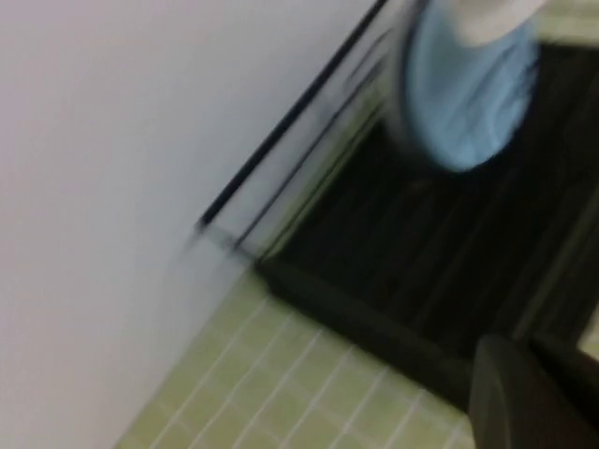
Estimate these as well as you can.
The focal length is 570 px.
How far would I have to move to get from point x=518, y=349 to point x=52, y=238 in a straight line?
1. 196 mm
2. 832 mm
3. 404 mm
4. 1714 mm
3
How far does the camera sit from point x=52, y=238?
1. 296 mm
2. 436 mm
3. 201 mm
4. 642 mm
2
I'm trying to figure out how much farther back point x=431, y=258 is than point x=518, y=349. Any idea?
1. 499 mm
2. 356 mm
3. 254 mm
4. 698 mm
1
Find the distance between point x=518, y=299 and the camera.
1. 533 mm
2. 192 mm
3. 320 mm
1
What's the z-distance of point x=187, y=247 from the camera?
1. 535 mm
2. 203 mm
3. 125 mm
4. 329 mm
1
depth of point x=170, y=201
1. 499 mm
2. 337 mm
1
